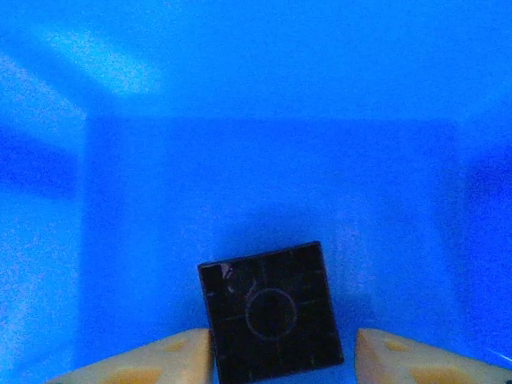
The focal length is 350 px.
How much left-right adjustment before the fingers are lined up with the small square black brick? 0.3cm to the left.
